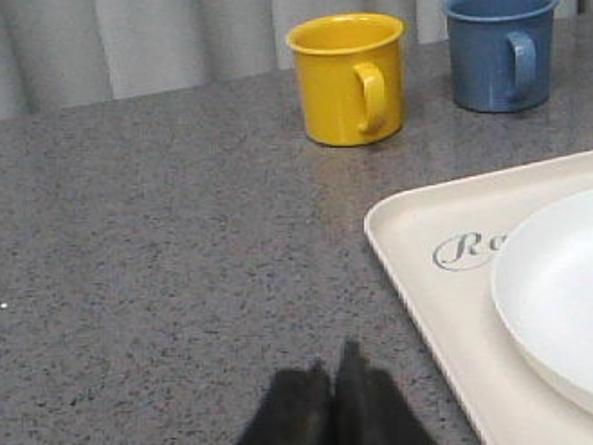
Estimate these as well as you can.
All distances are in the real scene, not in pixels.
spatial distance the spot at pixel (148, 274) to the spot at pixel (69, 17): 315 mm
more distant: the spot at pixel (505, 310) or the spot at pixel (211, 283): The spot at pixel (211, 283)
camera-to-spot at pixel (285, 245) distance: 485 mm
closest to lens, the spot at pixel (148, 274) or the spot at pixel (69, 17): The spot at pixel (148, 274)
